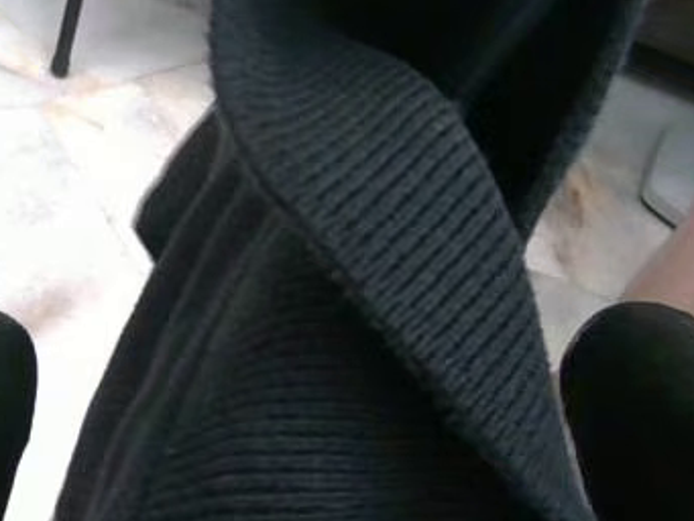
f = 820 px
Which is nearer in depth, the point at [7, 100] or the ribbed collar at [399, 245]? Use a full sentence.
Comparing how far the point at [7, 100] and the ribbed collar at [399, 245] are from the camera, the nearer is the ribbed collar at [399, 245].
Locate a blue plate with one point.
I don't see the blue plate anywhere in the frame.
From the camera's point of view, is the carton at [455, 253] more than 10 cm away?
I don't see a carton.
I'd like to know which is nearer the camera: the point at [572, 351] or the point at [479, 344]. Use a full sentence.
In this photo, of the point at [572, 351] and the point at [479, 344], the one closer to the camera is the point at [479, 344].
